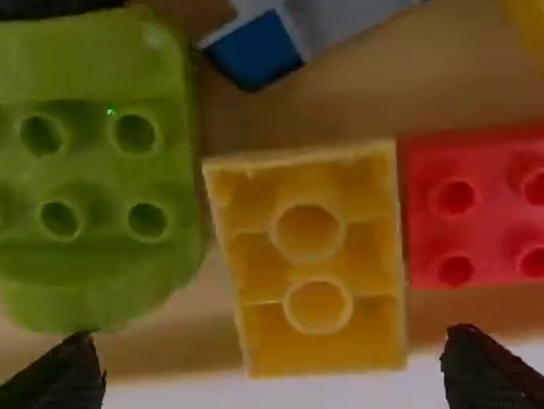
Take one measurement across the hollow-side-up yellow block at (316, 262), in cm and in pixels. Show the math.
Real size ≈ 3.1 cm
Endpoints: (230, 273), (401, 253)
Size in pixels = sqrt((401 - 230)^2 + (273 - 253)^2) = 172 px
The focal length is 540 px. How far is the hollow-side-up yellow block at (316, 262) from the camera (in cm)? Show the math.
Depth = focal length * real size / size in pixels = 540 * 3.1 / 172 = 9.7 cm
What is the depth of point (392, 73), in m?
0.10
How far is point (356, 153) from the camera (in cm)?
8.9
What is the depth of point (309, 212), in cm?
9.7
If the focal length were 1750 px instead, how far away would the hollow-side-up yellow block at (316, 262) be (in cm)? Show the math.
Depth = focal length * real size / size in pixels = 1750 * 3.1 / 172 = 31.5 cm
